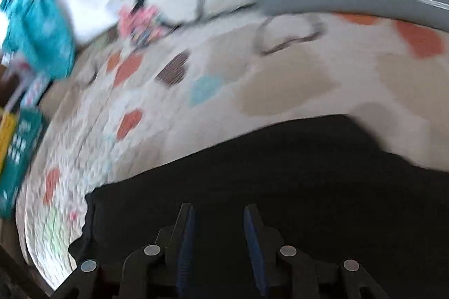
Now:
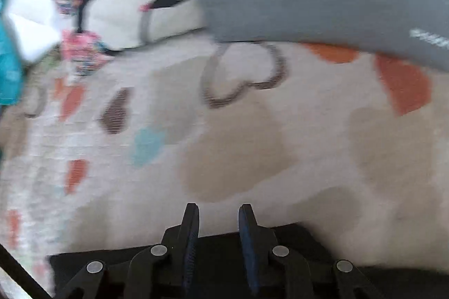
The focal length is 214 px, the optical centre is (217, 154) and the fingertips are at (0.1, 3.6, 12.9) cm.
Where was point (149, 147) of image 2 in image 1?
[205, 90]
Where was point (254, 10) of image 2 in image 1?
out of view
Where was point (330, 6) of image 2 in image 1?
out of view
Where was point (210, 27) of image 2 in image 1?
[258, 2]
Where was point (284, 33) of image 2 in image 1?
[318, 4]
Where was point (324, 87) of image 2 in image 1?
[355, 40]
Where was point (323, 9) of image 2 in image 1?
out of view
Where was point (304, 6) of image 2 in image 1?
out of view
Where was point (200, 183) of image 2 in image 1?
[255, 107]
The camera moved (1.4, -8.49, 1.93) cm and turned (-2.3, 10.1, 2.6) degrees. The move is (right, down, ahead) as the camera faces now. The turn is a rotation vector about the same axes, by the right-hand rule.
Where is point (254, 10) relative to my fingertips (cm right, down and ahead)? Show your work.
In image 1: out of view, so can't triangulate
Estimated depth ≈ 21.8 cm
Right of the camera ≈ 4.5 cm
Down from the camera ≈ -17.7 cm
From the fingertips = (right, down, depth) - fingertips = (4.5, -17.7, 21.8) - (0.1, 3.6, 12.9) = (4.4, -21.3, 8.9) cm
Is that point where the fingertips would close? no
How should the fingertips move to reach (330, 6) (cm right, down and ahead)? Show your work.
In image 1: out of view, so can't triangulate
Estimated depth ≈ 17.7 cm
Right of the camera ≈ 13.1 cm
Down from the camera ≈ -17.2 cm
From the fingertips = (right, down, depth) - fingertips = (13.1, -17.2, 17.7) - (0.1, 3.6, 12.9) = (13.0, -20.8, 4.8) cm
Is that point where the fingertips would close? no
